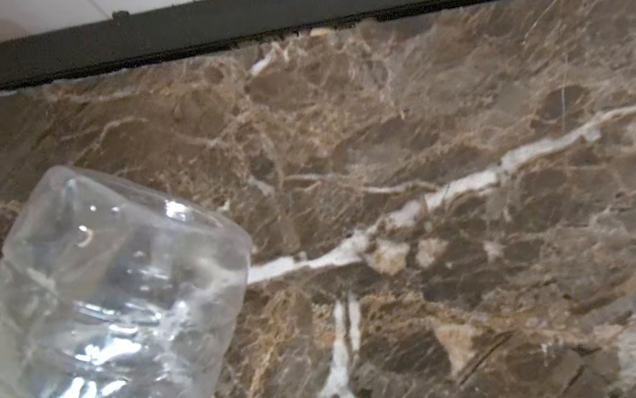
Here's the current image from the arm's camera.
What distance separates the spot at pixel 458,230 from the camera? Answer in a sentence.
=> The depth is 0.136 meters.
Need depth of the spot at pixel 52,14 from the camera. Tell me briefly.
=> Approximately 0.243 meters.
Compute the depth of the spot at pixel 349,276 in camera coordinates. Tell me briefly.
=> About 0.147 meters.
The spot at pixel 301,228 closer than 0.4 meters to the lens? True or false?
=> true
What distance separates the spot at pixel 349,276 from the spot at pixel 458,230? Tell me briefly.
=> Looks like 0.039 meters.
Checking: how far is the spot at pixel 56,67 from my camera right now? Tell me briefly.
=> Around 0.234 meters.
